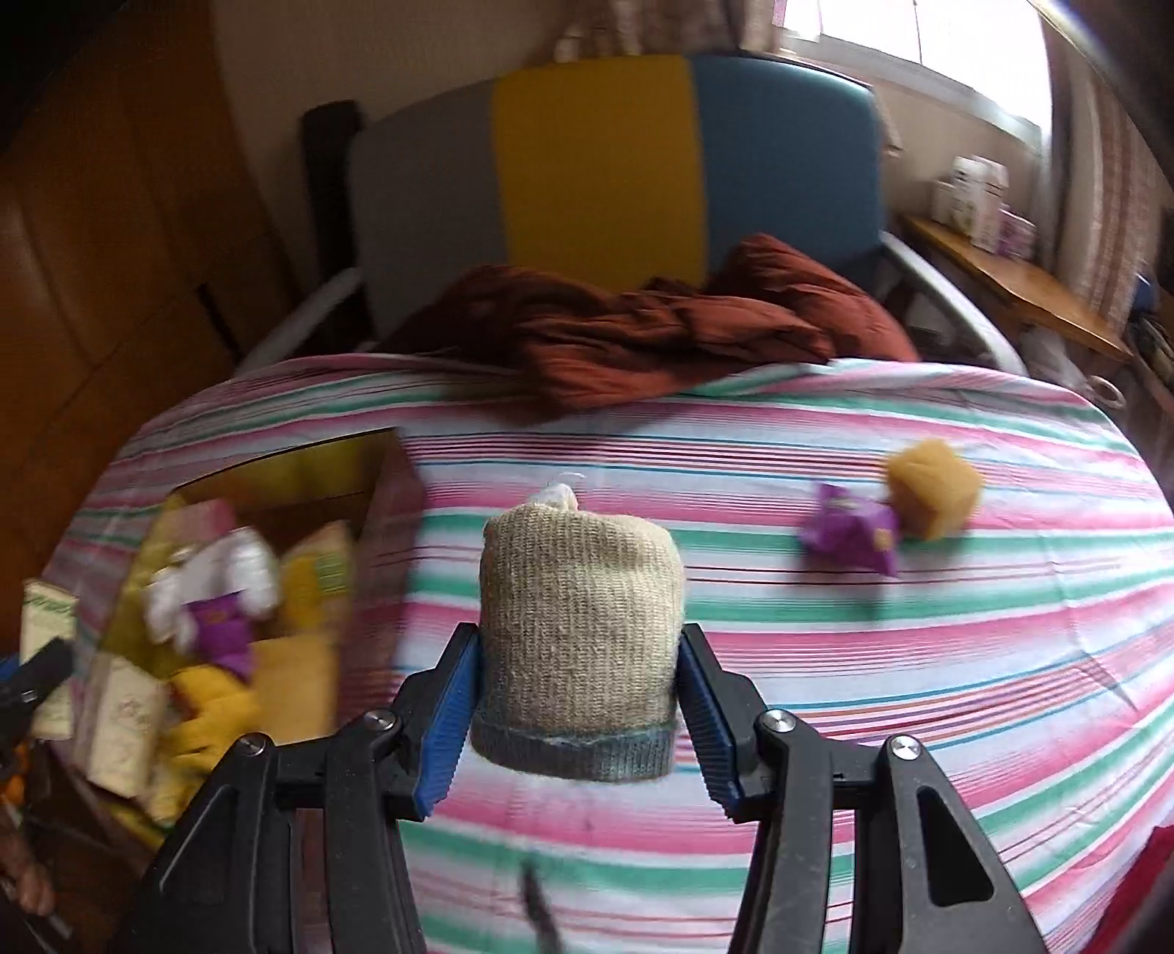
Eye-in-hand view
Q1. If the tan sponge were pushed a little toward the left edge of the frame, would it get farther from the centre?
A1. no

Q2. If a robot sorting these two by position mixed up its rule and ordered them right-to-left instead of left-to-right, which comes first, the purple wrapper or the rolled beige sock seen at <580, 624>?
A2. the purple wrapper

Q3. If the camera faces along -z, as in OpenGL, which would have the larger z coordinate, the purple wrapper or the rolled beige sock seen at <580, 624>?
A3. the rolled beige sock

Q4. Does dragging the tan sponge rightward take it away from the middle of the image?
A4. yes

Q5. If someone meant to list the rolled beige sock seen at <580, 624> and the purple wrapper from right to left but mistakenly went left to right, which would they name first, the rolled beige sock seen at <580, 624> or the purple wrapper?
A5. the rolled beige sock

